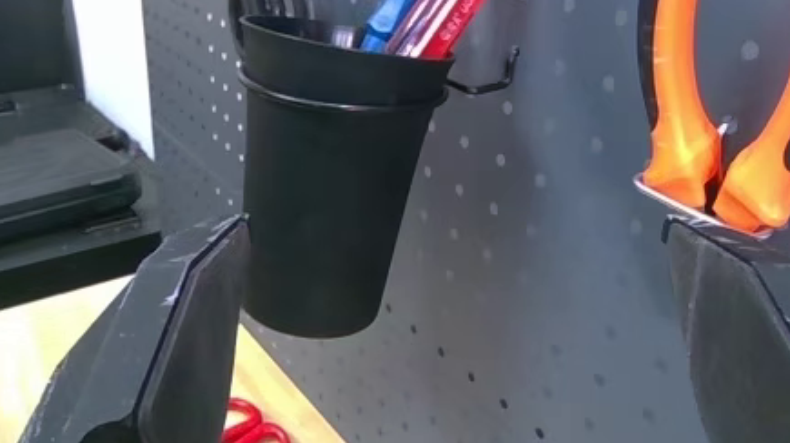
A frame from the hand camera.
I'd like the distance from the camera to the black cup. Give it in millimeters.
257 millimeters.

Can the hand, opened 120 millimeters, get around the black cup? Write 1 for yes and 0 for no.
1

